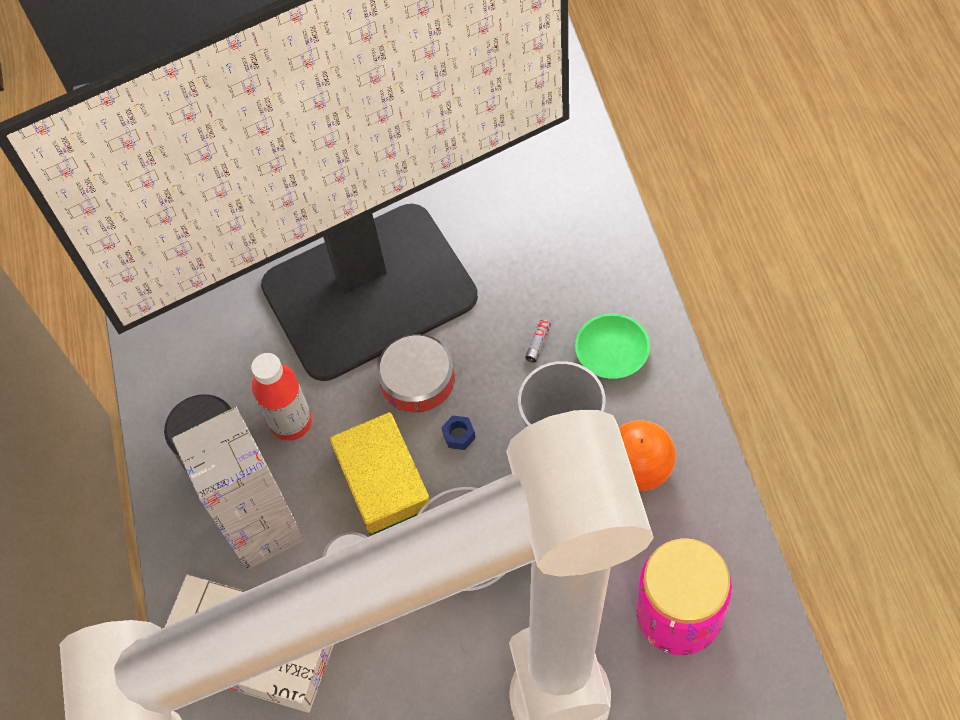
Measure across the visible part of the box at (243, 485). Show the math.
Physical size: about 6.8 cm
Edges: (204, 506), (270, 472)
Apparent size = sqrt((270 - 204)^2 + (506 - 472)^2) = 74 px
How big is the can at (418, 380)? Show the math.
Physical size: about 8.9 cm
Edges: (404, 336), (428, 409)
Apparent size = sqrt((428 - 404)^2 + (409 - 336)^2) = 77 px
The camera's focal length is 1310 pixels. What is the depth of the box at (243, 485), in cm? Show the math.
Distance = focal length * physical size / apparent size = 1310 * 6.8 / 74 = 120.4 cm
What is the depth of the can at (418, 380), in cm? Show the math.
Distance = focal length * physical size / apparent size = 1310 * 8.9 / 77 = 151.4 cm
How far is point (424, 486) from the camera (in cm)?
137.5
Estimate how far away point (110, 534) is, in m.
2.266
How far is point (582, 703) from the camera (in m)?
1.154
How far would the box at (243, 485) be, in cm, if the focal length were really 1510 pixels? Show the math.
Distance = focal length * physical size / apparent size = 1510 * 6.8 / 74 = 138.8 cm
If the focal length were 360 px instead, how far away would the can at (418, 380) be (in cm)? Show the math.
Distance = focal length * physical size / apparent size = 360 * 8.9 / 77 = 41.6 cm
